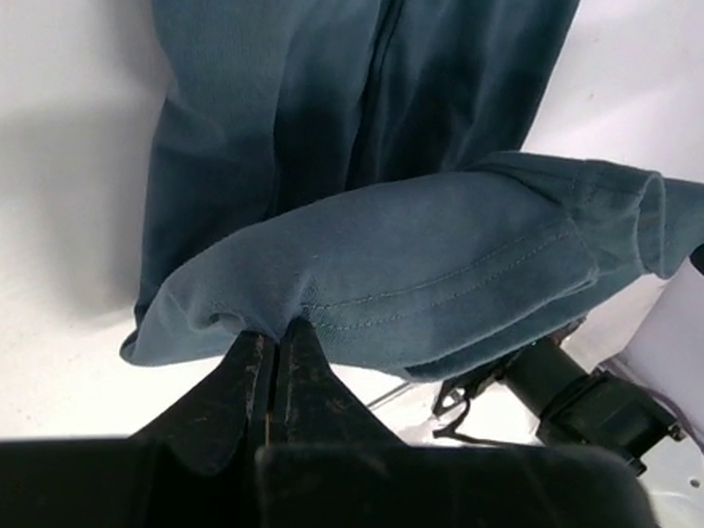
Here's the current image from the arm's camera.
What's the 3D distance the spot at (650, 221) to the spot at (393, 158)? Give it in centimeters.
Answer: 9.7
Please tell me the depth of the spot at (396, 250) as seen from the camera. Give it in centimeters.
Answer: 16.5
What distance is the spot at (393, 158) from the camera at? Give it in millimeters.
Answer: 255
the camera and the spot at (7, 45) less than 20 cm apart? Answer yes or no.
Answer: yes
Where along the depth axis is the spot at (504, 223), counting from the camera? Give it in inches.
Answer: 7.2
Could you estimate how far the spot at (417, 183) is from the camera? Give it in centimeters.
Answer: 18.6
